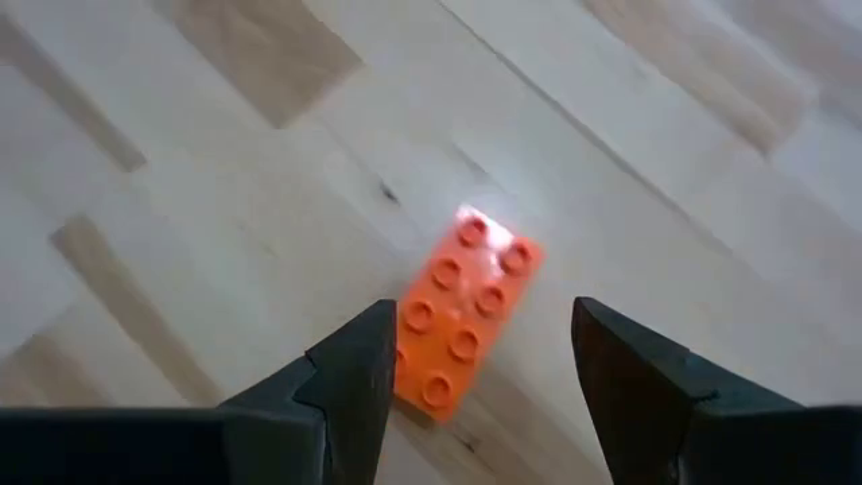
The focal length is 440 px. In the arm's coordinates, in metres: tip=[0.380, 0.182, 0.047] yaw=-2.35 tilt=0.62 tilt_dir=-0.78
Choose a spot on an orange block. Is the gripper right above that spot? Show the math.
Orange block: at (462, 313)
Going straight down, the gripper lands at: (471, 326)
Gap right in the picture ≈ -0.003 m
Gap up in the picture ≈ 0.004 m
Picture right, in the arm's axes = (cos(yaw), sin(yaw)) = (cos(-2.35), sin(-2.35)) = (-0.703, -0.711)
Picture up, in the arm's axes = (-sin(yaw), cos(yaw)) = (0.711, -0.703)
Move = gap right * picture right + gap up * picture up = -0.003 * (-0.703, -0.711) + 0.004 * (0.711, -0.703) = (0.005, -0.001) m
Goal = tip + move = (0.380, 0.182) + (0.005, -0.001) = (0.385, 0.181) m
Length of the move = sqrt(0.005^2 + (-0.001)^2) = 0.005 m
Lined up (within 0.02 m)? 0.005 < 0.02, so yes
